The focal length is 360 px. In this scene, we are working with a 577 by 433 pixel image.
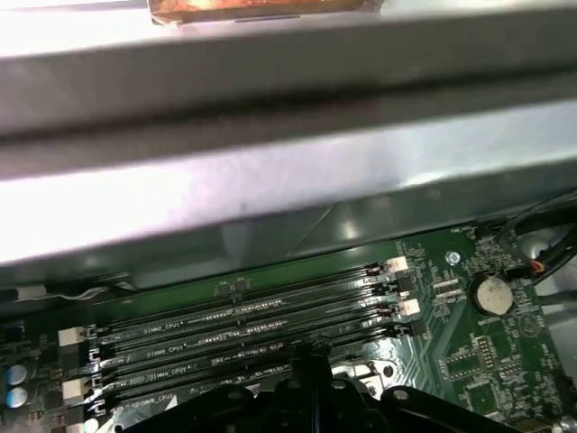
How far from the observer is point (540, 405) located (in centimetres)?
18.4

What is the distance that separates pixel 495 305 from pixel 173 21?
0.252 m

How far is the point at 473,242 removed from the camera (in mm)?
200

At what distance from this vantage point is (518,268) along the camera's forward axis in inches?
7.75

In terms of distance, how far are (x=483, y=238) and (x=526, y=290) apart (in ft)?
0.119

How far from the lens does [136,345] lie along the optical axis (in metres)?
0.163

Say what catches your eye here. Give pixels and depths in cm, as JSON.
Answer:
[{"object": "case wall", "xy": [270, 180], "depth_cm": 3.3}]

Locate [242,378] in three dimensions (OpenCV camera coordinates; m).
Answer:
(-0.021, 0.074, 0.167)

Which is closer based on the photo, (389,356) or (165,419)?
(165,419)

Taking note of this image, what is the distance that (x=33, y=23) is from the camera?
21.3cm

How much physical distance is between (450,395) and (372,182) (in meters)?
0.187

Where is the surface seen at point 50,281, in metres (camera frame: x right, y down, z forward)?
(-0.085, 0.022, 0.127)

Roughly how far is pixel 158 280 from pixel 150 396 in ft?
0.170

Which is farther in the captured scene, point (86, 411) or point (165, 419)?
point (86, 411)

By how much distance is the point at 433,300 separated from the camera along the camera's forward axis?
18.9 cm

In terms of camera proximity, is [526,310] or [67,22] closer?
[526,310]

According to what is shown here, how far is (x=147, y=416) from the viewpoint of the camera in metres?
0.159

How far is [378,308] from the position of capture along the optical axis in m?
0.180
